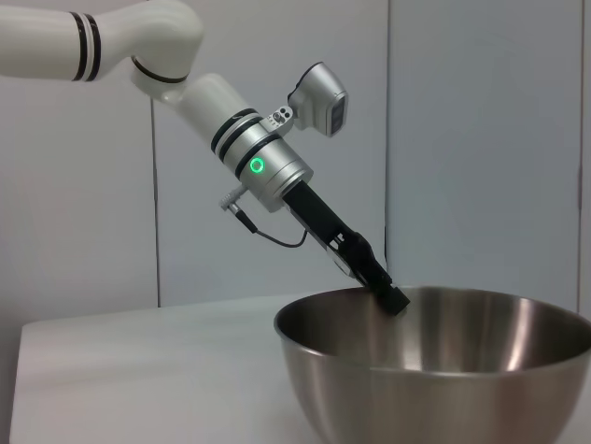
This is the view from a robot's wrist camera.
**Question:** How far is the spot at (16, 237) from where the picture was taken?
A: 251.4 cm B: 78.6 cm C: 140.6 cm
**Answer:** B: 78.6 cm

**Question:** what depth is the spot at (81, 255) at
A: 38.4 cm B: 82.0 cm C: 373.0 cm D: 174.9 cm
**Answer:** B: 82.0 cm

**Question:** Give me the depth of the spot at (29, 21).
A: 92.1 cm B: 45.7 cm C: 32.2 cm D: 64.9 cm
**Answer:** B: 45.7 cm

